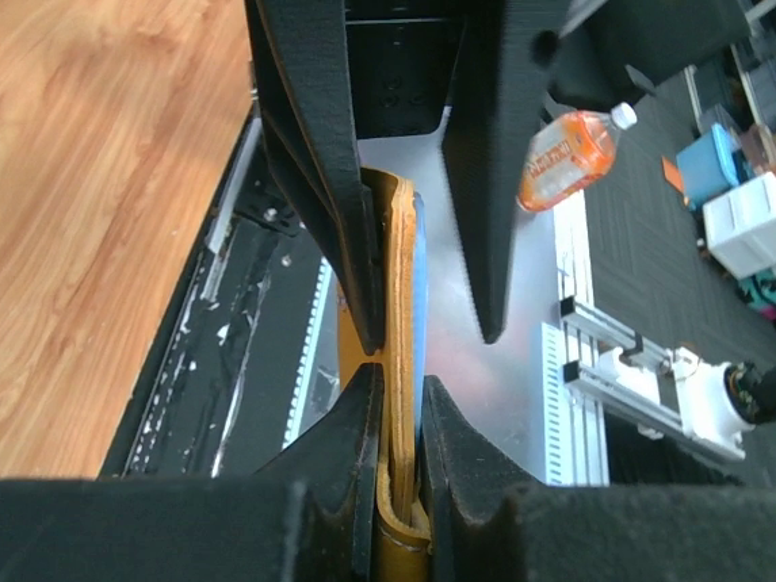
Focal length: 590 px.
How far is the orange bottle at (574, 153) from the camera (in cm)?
85.1
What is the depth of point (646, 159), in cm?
378.6
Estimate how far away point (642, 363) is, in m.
0.95
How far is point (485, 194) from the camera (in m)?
0.16
